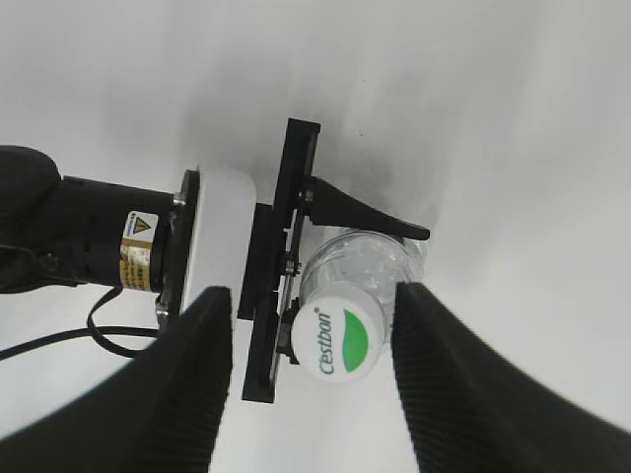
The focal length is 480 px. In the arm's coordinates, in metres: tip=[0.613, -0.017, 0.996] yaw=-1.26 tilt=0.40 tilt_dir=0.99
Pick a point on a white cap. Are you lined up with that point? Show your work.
White cap: pixel (338, 332)
Where the gripper would land: (364, 253)
Gap right in the image: about -0.001 m
Gap up in the image: about -0.016 m
Image right, in the arm's axes = (cos(yaw), sin(yaw)) = (cos(-1.26), sin(-1.26)) = (0.306, -0.952)
Image up, in the arm's axes = (-sin(yaw), cos(yaw)) = (0.952, 0.306)
Move = gap right * image right + gap up * image up = -0.001 * (0.306, -0.952) + (-0.016) * (0.952, 0.306) = (-0.016, -0.004) m
Target = tip + move = (0.613, -0.017) + (-0.016, -0.004) = (0.597, -0.021) m
Length of the move = sqrt((-0.016)^2 + (-0.004)^2) = 0.016 m
Lined up (within 0.02 m)? 0.016 < 0.02, so yes
